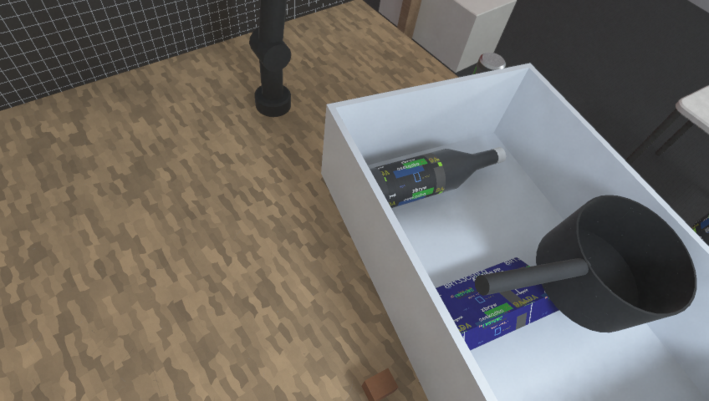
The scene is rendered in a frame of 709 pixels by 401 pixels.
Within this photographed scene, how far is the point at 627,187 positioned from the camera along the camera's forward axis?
2.114 ft

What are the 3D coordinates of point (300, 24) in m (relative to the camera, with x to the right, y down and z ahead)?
(-0.135, -0.441, 1.050)

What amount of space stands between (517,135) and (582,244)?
0.270 m

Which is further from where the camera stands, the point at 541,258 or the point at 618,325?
the point at 541,258

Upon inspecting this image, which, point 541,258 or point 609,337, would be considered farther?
point 609,337

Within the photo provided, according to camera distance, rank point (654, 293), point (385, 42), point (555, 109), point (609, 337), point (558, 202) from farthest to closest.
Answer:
point (385, 42) > point (558, 202) > point (555, 109) > point (609, 337) > point (654, 293)

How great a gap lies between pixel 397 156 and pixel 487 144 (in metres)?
0.203

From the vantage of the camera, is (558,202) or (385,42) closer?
(558,202)

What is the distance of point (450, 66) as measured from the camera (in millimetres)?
2250

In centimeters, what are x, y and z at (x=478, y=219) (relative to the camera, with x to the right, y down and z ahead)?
(22.5, 3.4, 75.9)

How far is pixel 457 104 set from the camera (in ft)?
2.498

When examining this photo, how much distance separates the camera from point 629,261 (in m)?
0.644

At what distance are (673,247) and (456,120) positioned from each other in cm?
39.7

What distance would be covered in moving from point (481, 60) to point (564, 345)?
1.749ft

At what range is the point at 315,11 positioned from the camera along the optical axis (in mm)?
1087

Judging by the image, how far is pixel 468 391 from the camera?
45.4 cm

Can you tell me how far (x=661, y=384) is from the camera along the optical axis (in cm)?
62.2

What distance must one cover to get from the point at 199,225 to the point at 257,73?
39.8 cm

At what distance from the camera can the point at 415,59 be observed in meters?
1.021

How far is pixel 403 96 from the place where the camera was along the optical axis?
2.245ft

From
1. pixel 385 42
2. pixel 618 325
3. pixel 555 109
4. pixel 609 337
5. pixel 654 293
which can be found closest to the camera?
pixel 618 325

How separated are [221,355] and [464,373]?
331 mm

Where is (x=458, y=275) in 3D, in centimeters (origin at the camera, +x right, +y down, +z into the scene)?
(17.1, 12.3, 68.8)
